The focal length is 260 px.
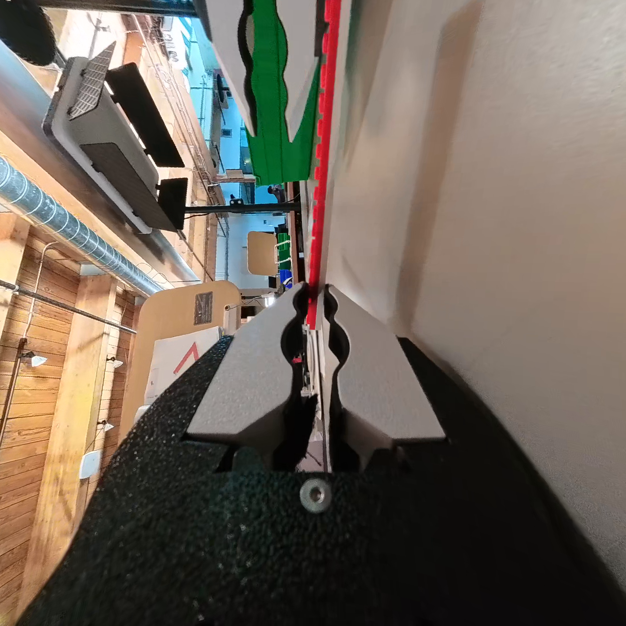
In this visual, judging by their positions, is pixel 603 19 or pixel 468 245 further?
pixel 468 245

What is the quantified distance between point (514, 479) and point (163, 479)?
0.074 m

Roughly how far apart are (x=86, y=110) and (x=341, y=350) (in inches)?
23.10

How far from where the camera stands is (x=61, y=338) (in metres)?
3.036

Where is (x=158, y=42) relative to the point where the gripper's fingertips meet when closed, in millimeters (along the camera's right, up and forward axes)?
(-2704, 4731, 4457)

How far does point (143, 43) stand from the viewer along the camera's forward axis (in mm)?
4529

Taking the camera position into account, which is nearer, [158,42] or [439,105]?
[439,105]

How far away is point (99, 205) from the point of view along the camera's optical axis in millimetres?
2751

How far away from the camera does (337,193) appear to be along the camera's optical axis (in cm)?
25.4

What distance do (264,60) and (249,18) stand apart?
5.08 inches

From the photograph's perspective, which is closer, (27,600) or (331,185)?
(331,185)

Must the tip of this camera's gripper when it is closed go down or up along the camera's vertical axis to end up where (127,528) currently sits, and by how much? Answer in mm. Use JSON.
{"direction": "down", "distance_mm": 55}

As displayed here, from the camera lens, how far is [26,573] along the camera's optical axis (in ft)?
8.269

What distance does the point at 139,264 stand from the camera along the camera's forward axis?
3687 millimetres

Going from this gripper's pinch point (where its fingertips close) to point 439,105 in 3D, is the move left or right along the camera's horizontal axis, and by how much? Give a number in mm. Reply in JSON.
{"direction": "right", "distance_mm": 43}

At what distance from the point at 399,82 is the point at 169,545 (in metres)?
0.172

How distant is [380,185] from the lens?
0.481 feet

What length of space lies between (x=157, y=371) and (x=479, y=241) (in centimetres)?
57.8

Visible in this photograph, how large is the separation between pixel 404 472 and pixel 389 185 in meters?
0.126

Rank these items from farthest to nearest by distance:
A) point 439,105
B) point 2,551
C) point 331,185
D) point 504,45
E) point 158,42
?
point 158,42
point 2,551
point 331,185
point 439,105
point 504,45

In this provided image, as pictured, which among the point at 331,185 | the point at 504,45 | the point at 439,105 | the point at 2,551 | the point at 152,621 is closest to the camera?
the point at 152,621

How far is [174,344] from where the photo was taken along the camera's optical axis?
0.526 metres

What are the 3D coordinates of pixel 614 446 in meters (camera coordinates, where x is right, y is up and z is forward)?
(0.051, -0.023, 0.045)

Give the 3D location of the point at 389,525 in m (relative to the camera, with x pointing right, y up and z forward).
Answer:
(0.013, -0.037, 0.046)

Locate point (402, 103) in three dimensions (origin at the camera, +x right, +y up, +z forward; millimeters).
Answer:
(39, 92, 115)

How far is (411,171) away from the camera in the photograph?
0.361 ft

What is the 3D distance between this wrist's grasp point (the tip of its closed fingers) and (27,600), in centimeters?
447.4
